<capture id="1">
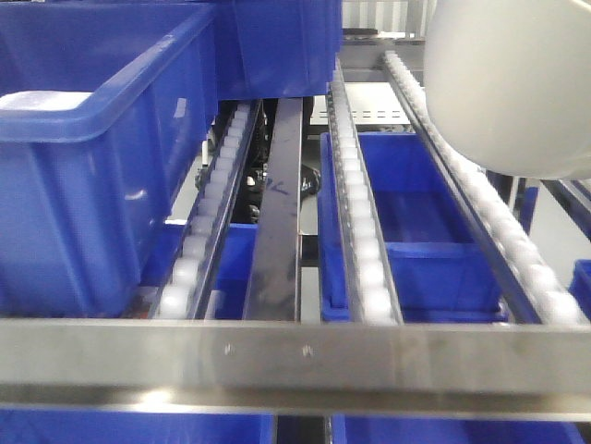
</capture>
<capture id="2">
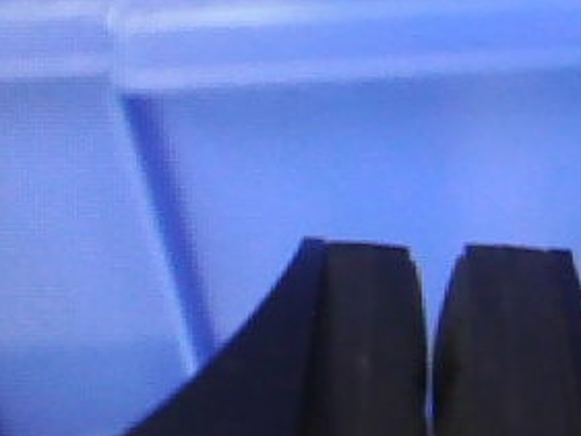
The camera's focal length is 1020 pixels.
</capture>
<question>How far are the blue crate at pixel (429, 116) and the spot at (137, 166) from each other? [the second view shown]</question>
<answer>approx. 6.7 cm</answer>
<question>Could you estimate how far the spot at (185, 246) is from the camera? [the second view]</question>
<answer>approx. 26.1 cm</answer>
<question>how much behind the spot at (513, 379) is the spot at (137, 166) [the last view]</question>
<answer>approx. 14.3 cm</answer>
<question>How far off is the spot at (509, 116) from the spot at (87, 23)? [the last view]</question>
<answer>approx. 9.3 cm</answer>
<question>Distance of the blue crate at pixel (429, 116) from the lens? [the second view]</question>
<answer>approx. 22.7 cm</answer>
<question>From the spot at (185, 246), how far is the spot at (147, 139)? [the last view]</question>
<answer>approx. 3.5 cm</answer>
